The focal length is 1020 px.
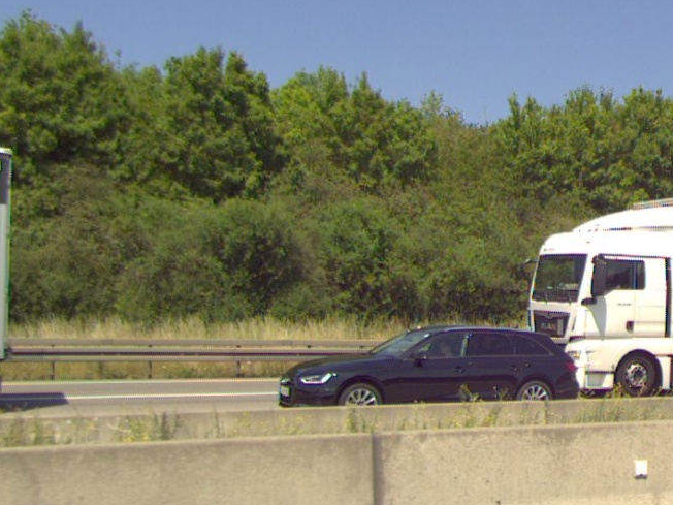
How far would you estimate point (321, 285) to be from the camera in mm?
37272

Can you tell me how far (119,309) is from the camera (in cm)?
3485

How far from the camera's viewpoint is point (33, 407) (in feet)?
28.2

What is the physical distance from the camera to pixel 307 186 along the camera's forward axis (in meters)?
41.1

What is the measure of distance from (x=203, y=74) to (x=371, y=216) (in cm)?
904

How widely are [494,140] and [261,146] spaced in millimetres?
11045

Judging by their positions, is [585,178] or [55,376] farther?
[585,178]

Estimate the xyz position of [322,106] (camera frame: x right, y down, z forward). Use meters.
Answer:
(-0.41, -6.19, 47.14)

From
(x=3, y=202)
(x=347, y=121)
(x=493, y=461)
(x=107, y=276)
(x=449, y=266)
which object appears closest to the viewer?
(x=493, y=461)

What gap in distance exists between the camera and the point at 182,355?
29.1 metres

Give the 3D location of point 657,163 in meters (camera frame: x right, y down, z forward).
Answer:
(15.13, -4.21, 47.02)

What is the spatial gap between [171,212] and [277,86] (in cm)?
1432

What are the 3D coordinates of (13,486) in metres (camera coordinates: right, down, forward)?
(-1.45, 1.06, 5.21)

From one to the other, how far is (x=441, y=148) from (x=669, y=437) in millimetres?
40867

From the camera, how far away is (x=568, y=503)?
19.5ft

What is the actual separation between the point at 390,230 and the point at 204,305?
685 centimetres

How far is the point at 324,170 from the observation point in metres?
43.8

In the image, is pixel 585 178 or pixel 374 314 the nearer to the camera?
pixel 374 314

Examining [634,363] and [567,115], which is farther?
[567,115]

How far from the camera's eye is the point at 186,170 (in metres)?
42.1

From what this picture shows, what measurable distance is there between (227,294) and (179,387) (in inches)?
619

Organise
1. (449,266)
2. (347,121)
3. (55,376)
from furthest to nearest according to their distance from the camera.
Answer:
(347,121), (449,266), (55,376)

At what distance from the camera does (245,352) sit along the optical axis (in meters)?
25.4
